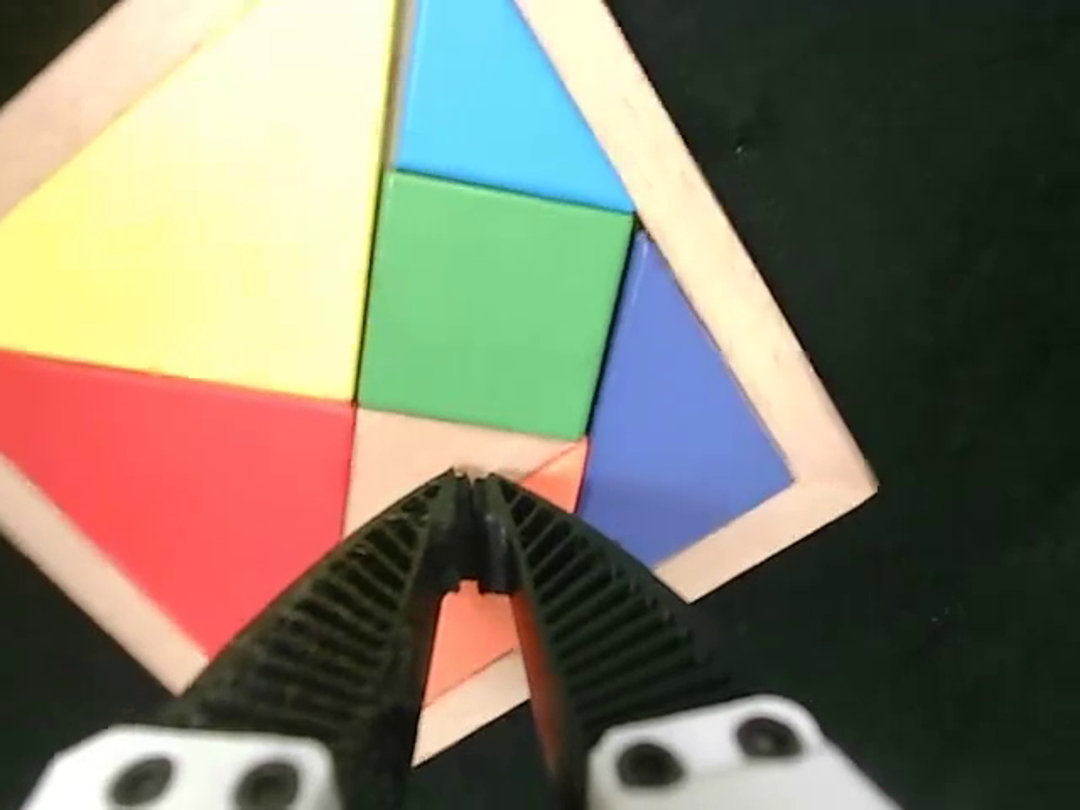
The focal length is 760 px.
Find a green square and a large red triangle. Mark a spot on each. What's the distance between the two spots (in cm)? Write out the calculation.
Green square: pixel (490, 302), depth ≈ 11.5 cm
Large red triangle: pixel (169, 490), depth ≈ 12.6 cm
Gap across the image ≈ 6.0 cm
Depth gap = 12.6 − 11.5 = 1.1 cm
Straight-line distance = √(gap across the image² + depth gap²) = √(6.0² + 1.1²) = 6.1 cm
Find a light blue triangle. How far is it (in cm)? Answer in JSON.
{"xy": [490, 110], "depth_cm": 10.8}
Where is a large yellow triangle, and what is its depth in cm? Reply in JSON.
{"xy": [203, 220], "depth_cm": 11.2}
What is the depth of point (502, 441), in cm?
12.6
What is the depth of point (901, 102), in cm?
11.4
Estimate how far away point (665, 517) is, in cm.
12.7
